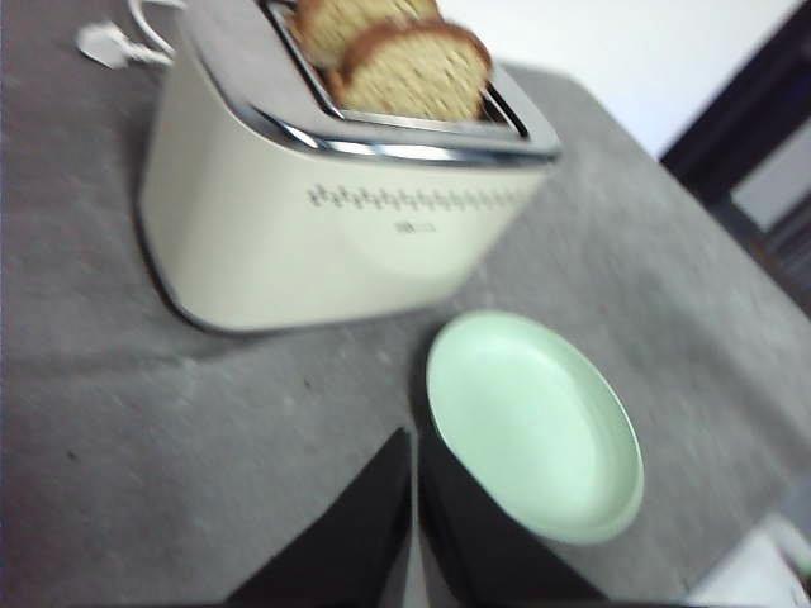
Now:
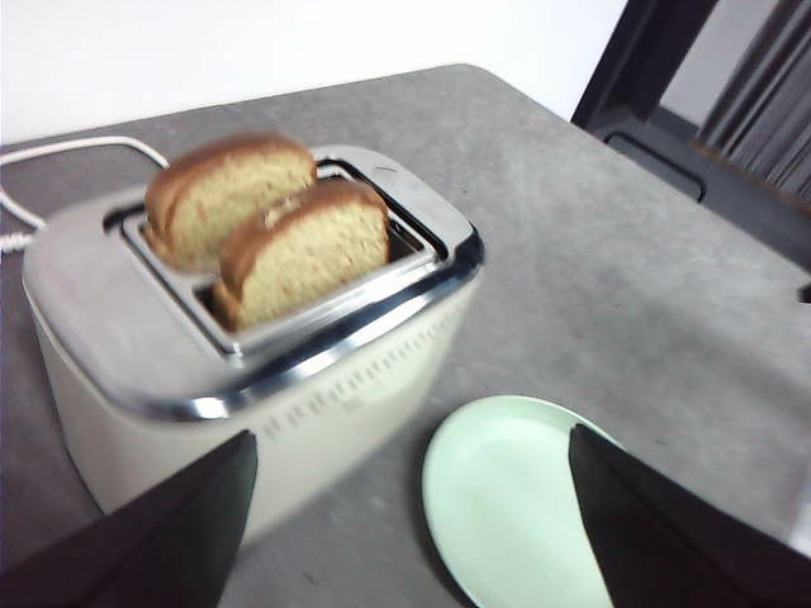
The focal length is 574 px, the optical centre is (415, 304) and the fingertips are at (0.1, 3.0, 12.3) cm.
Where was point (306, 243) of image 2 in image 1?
[418, 63]
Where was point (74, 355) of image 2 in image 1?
[205, 61]
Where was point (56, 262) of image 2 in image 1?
[213, 5]
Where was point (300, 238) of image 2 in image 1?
[416, 54]
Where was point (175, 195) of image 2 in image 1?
out of view
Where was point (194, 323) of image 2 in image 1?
[308, 84]
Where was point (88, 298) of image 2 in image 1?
[231, 30]
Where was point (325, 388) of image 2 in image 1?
[392, 187]
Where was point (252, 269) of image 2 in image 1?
[367, 59]
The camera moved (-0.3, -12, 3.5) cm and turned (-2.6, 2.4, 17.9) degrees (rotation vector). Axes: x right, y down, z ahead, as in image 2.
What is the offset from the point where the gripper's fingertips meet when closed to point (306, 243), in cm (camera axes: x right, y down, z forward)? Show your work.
Match in image 1: (418, 63)
Lens distortion: small
With the camera's turn undone = (418, 63) rotated by (2.6, -2.4, -17.9) degrees = (314, 46)
Disparity in y = 46 − 243 = -197 px
Pixels from centre = 46 − 304 = -258 px
Depth = (focal length × move down − pixels from centre × move ahead) ÷ disparity = (574 × (-12) − (-258) × 3.5) ÷ (-197) = (-6888 − (-903)) ÷ (-197) = -5985 ÷ (-197) = 30.4 cm
Right of the camera = (x − centre x) × depth ÷ focal length = (306 − 415) × 30.4 ÷ 574 = -5.8 cm
Down from the camera = (y − centre y) × depth ÷ focal length = (243 − 304) × 30.4 ÷ 574 = -3.2 cm
Offset = (right, down, depth) − fingertips = (-5.8, -3.2, 30.4) − (0.1, 3.0, 12.3) = (-5.9, -6.2, 18.1) cm
Between the fingers? no
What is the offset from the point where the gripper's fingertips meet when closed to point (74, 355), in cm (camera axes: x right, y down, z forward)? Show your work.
Match in image 1: (205, 61)
Lens distortion: small
With the camera's turn undone = (205, 61) rotated by (2.6, -2.4, -17.9) degrees = (102, 109)
Disparity in y = 109 − 355 = -246 px
Pixels from centre = 109 − 304 = -195 px
Depth = (focal length × move down − pixels from centre × move ahead) ÷ disparity = (574 × (-12) − (-195) × 3.5) ÷ (-246) = (-6888 − (-682.5)) ÷ (-246) = -6205.5 ÷ (-246) = 25.2 cm
Right of the camera ≈ -14.8 cm
Down from the camera ≈ 2.2 cm
Offset = (right, down, depth) − fingertips = (-14.8, 2.2, 25.2) − (0.1, 3.0, 12.3) = (-14.9, -0.8, 12.9) cm
Between the fingers? no
